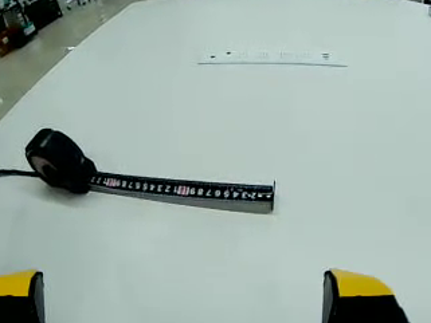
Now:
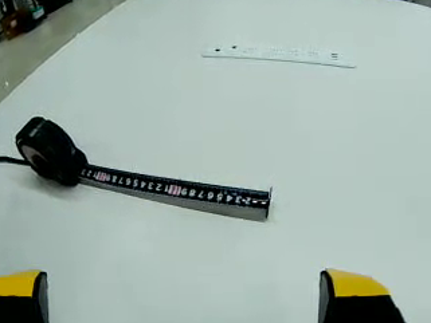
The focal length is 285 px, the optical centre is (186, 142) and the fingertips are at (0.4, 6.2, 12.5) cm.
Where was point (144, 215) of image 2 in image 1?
[153, 216]
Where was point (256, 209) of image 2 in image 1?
[262, 202]
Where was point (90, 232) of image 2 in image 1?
[102, 236]
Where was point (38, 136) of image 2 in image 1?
[48, 146]
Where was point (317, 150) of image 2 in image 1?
[315, 146]
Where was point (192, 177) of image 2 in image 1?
[199, 177]
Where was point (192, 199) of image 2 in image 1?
[200, 197]
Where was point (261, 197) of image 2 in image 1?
[265, 191]
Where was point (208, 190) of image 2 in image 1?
[215, 189]
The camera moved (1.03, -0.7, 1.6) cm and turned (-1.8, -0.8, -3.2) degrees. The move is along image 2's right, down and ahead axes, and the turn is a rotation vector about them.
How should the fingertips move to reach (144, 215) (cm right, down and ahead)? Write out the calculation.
Match in image 1: (153, 216)
Lens distortion: too large to triangulate
Estimated depth ≈ 30.1 cm
Right of the camera ≈ -4.6 cm
Down from the camera ≈ 8.0 cm
Offset = (right, down, depth) - fingertips = (-4.6, 8.0, 30.1) - (0.4, 6.2, 12.5) = (-5.0, 1.8, 17.6) cm
Between the fingers? no
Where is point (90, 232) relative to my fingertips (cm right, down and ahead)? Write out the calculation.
Match in image 1: (102, 236)
Lens distortion: too large to triangulate
Estimated depth ≈ 29.4 cm
Right of the camera ≈ -10.7 cm
Down from the camera ≈ 10.1 cm
Offset = (right, down, depth) - fingertips = (-10.7, 10.1, 29.4) - (0.4, 6.2, 12.5) = (-11.1, 3.9, 16.9) cm
Between the fingers? no
